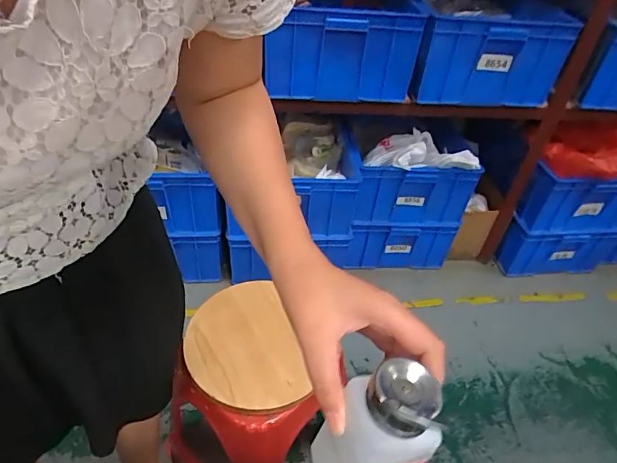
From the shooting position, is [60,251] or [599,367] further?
[599,367]

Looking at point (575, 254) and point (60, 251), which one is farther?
point (575, 254)

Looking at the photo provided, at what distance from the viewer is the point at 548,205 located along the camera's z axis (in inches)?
58.86

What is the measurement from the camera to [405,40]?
109.0cm

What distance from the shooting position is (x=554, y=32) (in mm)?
1111

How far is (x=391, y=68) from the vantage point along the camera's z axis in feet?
3.730

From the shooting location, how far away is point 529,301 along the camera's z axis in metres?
1.611

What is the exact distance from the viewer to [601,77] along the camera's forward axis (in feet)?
3.962

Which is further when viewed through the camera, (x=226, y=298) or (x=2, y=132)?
(x=226, y=298)

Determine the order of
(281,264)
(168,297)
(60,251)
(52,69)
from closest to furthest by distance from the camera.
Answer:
(52,69)
(281,264)
(60,251)
(168,297)

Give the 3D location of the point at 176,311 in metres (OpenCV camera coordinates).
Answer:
(-0.215, 0.131, 0.699)

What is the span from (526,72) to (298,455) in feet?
3.926

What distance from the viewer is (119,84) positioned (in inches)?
9.52

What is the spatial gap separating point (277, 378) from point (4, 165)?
2.038ft

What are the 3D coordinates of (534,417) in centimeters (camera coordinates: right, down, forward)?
(68.3, 56.2, 128.6)

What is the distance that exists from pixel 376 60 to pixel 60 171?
995 mm

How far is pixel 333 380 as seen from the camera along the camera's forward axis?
0.872 ft

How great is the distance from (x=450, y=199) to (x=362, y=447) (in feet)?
4.311

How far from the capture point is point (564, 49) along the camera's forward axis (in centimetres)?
114.6

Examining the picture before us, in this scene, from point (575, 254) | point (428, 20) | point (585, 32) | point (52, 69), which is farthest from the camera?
point (575, 254)

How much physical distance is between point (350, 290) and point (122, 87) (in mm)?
189

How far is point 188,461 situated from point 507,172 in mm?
1388

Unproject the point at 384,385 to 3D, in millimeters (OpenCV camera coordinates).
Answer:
(42, 84, 234)
